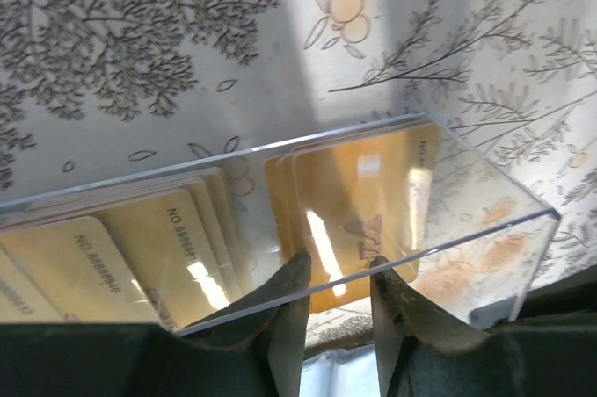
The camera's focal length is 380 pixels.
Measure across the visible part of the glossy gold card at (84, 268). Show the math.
True size ≈ 2.8 cm
Opposite edges: (50, 300), (112, 242)
Size in pixels = √((112 − 50)² + (300 − 242)²) = 85 px
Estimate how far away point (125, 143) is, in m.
0.107
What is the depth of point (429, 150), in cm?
15.1
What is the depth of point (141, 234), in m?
0.118
